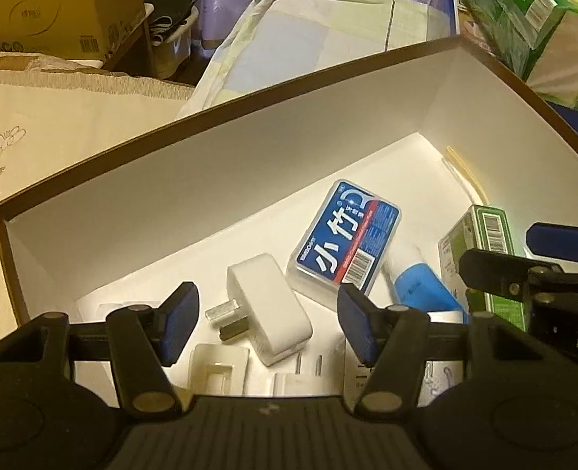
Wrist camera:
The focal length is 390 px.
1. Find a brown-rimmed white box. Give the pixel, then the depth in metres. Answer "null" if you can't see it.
(226,156), 0.214 meters
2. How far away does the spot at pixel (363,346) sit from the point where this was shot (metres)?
0.115 meters.
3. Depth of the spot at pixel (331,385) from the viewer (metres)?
0.228 meters.
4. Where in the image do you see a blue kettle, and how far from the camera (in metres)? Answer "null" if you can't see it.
null
